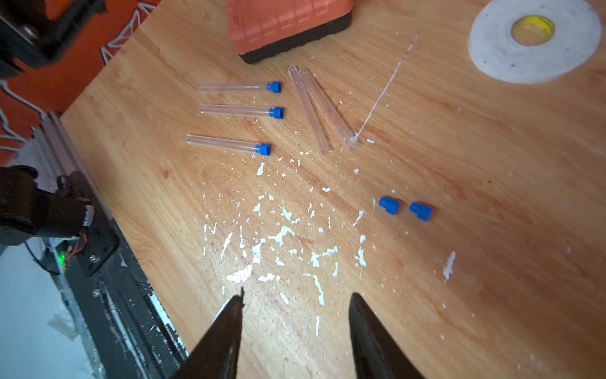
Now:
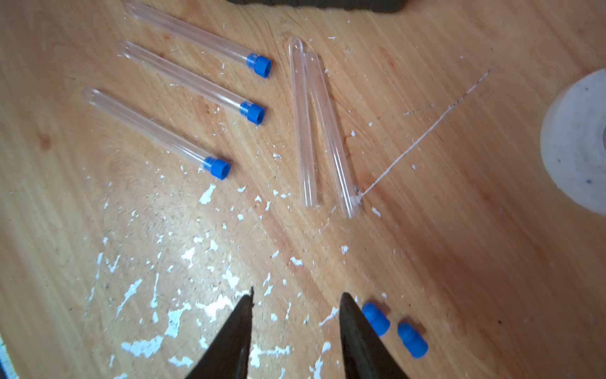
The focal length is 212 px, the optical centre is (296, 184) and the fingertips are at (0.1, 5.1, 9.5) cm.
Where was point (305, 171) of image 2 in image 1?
[317, 134]
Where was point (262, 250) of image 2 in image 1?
[302, 190]
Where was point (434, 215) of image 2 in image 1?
[412, 129]
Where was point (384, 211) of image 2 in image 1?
[375, 138]
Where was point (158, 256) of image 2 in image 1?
[239, 215]
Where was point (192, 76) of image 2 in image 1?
[237, 107]
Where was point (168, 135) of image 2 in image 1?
[230, 142]
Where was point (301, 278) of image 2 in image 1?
[332, 198]
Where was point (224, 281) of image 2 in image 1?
[282, 217]
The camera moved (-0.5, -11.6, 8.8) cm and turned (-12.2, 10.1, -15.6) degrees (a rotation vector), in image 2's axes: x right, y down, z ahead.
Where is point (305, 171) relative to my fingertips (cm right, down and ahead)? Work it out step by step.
Same point in image 1: (317, 134)
Lens distortion: small
Without the rotation = (317, 134) rotated by (12.2, -10.1, 15.6) degrees = (300, 87)
Shift in y = 87 − 171 = -84 px
Pixels from centre = 87 − 184 = -97 px
Depth = (focal length × move down − pixels from centre × move ahead) / shift = (212 × (-11.6) − (-97) × 8.8) / (-84) = (-2459.2 − (-853.6)) / (-84) = -1605.6 / (-84) = 19.1 cm
Right of the camera = (x − centre x) × depth / focal length = (305 − 296) × 19.1 / 212 = 0.8 cm
Down from the camera = (y − centre y) × depth / focal length = (171 − 184) × 19.1 / 212 = -1.2 cm
Offset = (right, down, depth) − fingertips = (0.8, -1.2, 19.1) − (0.1, 5.1, 9.5) = (0.7, -6.3, 9.6) cm
Between the fingers? no
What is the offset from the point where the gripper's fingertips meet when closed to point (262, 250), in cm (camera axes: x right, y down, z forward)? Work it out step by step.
Same point in image 1: (302, 190)
Lens distortion: small
Without the rotation = (302, 190) rotated by (12.2, -10.1, 15.6) degrees = (269, 141)
Shift in y = 141 − 250 = -109 px
Pixels from centre = 141 − 184 = -43 px
Depth = (focal length × move down − pixels from centre × move ahead) / shift = (212 × (-11.6) − (-43) × 8.8) / (-109) = (-2459.2 − (-378.4)) / (-109) = -2080.8 / (-109) = 19.1 cm
Right of the camera ≈ -3.1 cm
Down from the camera ≈ 5.5 cm
Offset = (right, down, depth) − fingertips = (-3.1, 5.5, 19.1) − (0.1, 5.1, 9.5) = (-3.2, 0.4, 9.6) cm
Between the fingers? no
